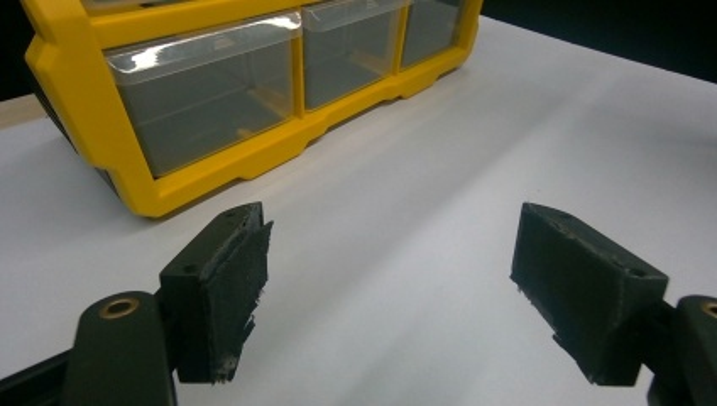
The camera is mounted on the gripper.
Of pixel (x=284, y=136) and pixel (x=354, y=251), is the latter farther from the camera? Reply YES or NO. NO
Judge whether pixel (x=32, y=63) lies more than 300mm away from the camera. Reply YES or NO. NO
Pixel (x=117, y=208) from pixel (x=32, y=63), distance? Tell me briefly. Around 111mm, point to point.
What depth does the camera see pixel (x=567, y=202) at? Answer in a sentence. The depth is 283mm.
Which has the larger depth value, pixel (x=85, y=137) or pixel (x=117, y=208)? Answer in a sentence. Pixel (x=117, y=208) is more distant.
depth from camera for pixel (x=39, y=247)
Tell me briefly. About 219mm.
